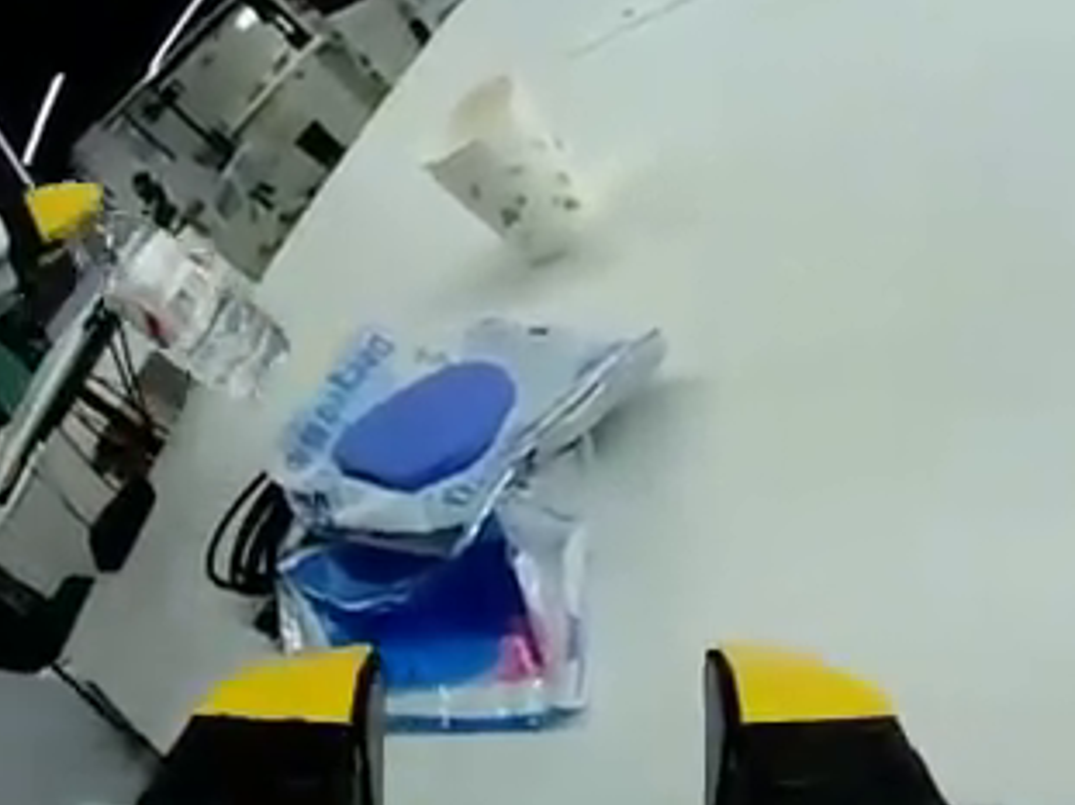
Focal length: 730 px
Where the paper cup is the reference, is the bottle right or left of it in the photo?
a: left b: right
a: left
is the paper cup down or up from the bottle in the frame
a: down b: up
b: up
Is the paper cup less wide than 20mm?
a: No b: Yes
a: No
